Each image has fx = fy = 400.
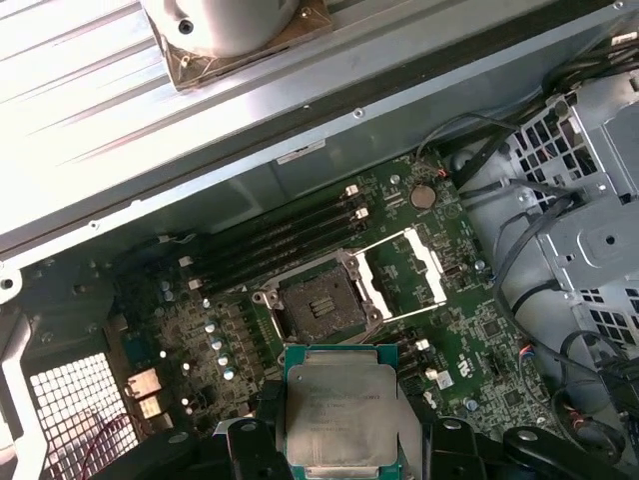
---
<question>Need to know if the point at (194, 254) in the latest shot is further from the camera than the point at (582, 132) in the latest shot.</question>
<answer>yep</answer>
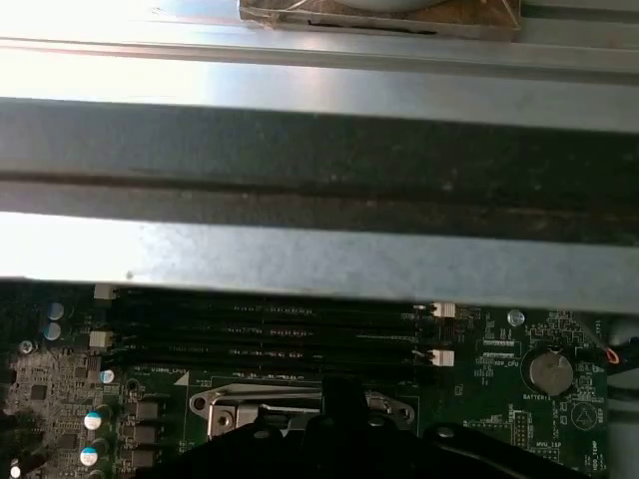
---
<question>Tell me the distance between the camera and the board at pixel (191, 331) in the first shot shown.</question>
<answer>13.1 in</answer>
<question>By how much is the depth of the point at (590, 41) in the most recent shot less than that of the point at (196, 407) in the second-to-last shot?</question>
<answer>3.6 in</answer>
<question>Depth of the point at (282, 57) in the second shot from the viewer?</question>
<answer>8.9 in</answer>
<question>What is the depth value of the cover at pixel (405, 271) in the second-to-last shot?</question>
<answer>13.1 in</answer>
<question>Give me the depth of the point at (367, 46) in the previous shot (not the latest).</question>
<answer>14.5 in</answer>
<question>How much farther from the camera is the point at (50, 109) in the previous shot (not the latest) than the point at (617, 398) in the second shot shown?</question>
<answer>6.8 in</answer>
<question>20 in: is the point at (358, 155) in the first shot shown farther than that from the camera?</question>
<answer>nope</answer>
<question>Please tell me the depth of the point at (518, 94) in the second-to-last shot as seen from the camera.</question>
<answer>12.3 in</answer>
